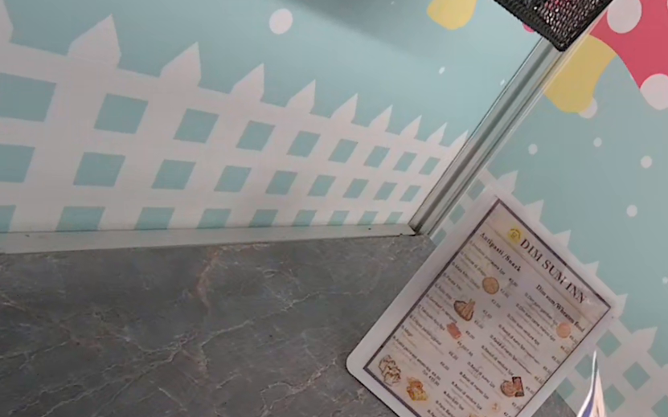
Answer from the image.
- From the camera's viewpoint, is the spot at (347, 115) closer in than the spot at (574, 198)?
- yes
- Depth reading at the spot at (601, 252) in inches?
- 27.8 inches
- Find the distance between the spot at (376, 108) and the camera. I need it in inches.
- 25.8 inches
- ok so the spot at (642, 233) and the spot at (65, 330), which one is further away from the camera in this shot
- the spot at (642, 233)
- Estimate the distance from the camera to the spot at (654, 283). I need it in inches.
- 25.7 inches
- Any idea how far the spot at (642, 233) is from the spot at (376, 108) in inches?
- 15.2 inches
